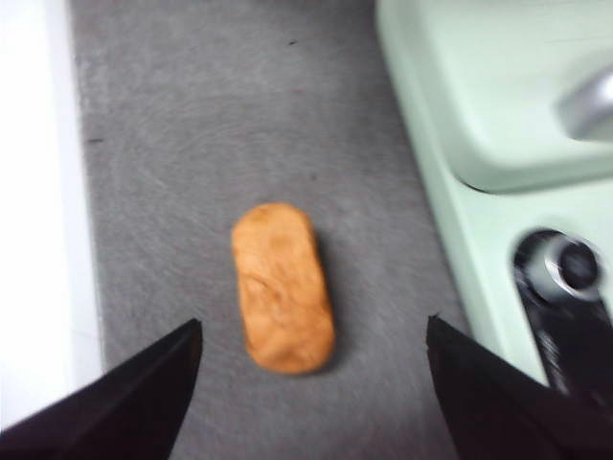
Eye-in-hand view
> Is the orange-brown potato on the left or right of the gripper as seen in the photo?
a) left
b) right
a) left
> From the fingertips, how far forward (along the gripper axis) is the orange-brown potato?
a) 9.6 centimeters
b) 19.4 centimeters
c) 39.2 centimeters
a) 9.6 centimeters
